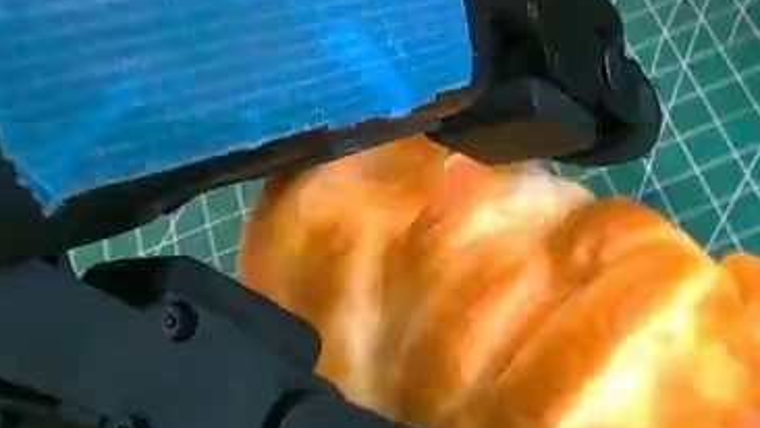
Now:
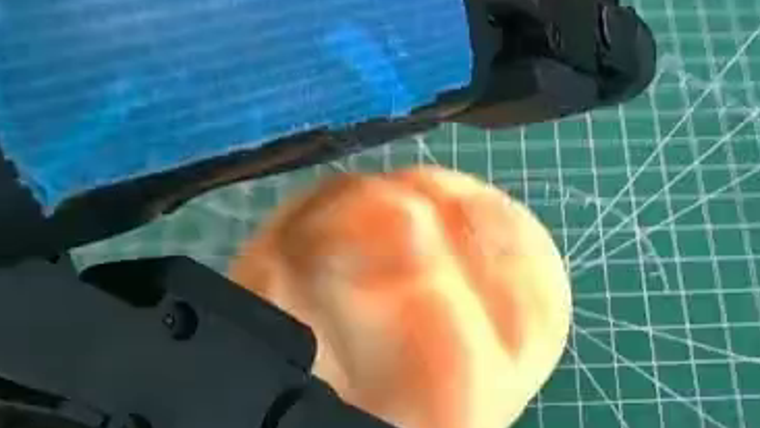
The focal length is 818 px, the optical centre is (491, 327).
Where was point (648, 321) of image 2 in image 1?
out of view
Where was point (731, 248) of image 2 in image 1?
out of view
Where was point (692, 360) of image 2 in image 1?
out of view
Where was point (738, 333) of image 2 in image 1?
out of view
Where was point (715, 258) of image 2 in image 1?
out of view
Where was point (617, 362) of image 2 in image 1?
out of view
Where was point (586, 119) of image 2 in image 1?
hidden
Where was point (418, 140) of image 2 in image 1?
out of view
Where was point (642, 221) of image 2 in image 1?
out of view
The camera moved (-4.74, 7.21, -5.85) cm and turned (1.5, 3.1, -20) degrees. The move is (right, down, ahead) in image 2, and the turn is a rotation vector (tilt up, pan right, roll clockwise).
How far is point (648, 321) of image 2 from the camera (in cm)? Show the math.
Match in image 1: out of view, so can't triangulate
Depth ≈ 20.7 cm
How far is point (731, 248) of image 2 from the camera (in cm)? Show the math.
Match in image 1: out of view, so can't triangulate
Depth ≈ 21.5 cm
